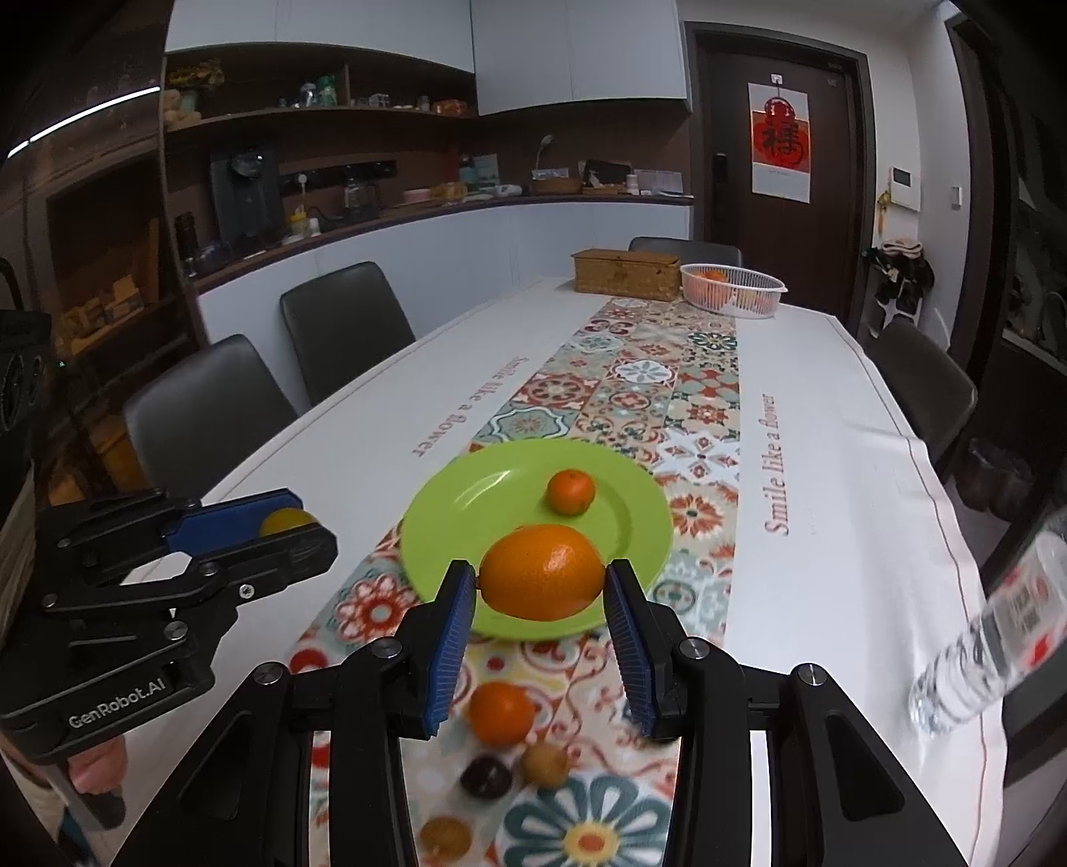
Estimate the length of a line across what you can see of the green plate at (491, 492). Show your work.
Real size ≈ 22.2 cm
Opposite edges: (402, 524), (668, 508)
Size in the image = √((668 - 402)² + (524 - 508)²) = 266 px
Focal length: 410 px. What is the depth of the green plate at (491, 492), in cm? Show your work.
Depth = focal length · real size / size in the image = 410 · 22.2 / 266 = 34.2 cm
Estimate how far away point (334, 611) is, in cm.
28.3
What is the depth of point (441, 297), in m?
1.49
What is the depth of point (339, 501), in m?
0.39
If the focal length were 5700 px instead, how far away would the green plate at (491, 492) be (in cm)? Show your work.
Depth = focal length · real size / size in the image = 5700 · 22.2 / 266 = 475.7 cm
